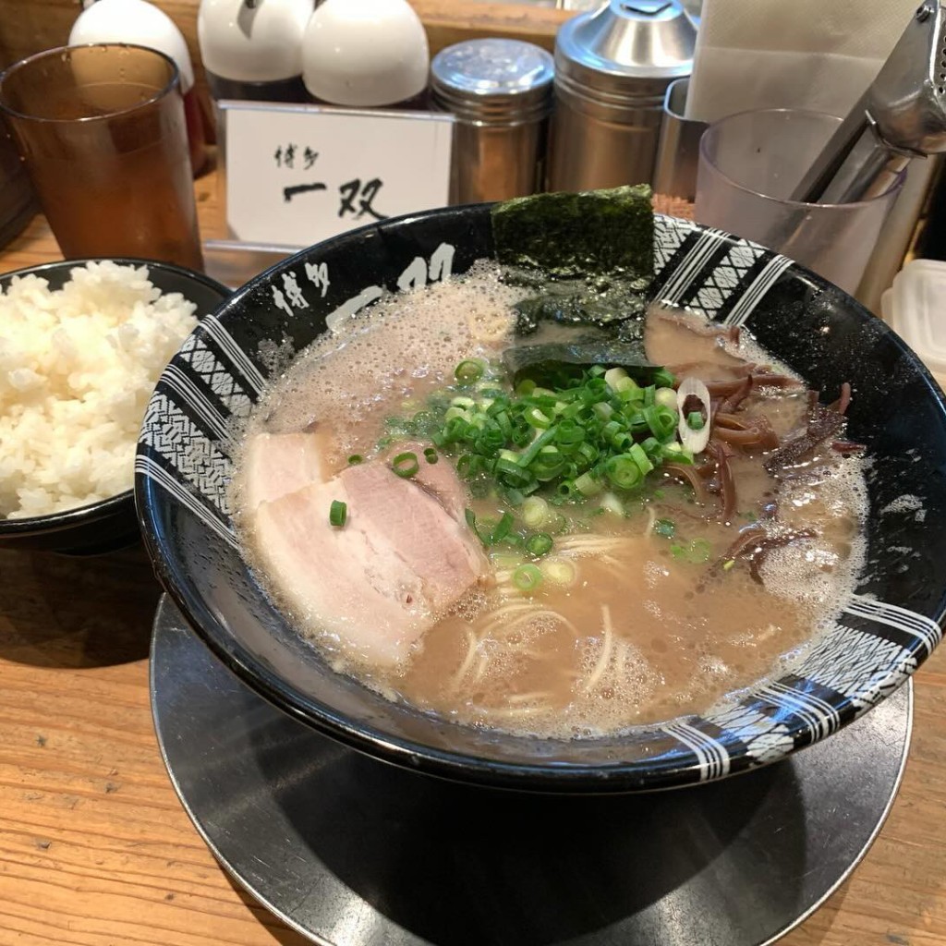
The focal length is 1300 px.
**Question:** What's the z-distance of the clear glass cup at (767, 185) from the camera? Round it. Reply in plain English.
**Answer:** Relative to the camera, the clear glass cup at (767, 185) sits at a depth of 20 inches.

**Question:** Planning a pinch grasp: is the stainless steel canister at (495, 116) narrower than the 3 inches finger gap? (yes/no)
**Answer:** yes

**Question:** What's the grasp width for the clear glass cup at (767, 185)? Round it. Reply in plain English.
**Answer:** The real width of the clear glass cup at (767, 185) is roughly 3 inches.

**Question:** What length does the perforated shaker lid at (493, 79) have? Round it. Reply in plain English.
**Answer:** The physical length of the perforated shaker lid at (493, 79) comes to roughly 2 inches.

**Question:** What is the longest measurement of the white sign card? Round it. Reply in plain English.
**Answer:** At its longest, the white sign card measures roughly 3 inches.

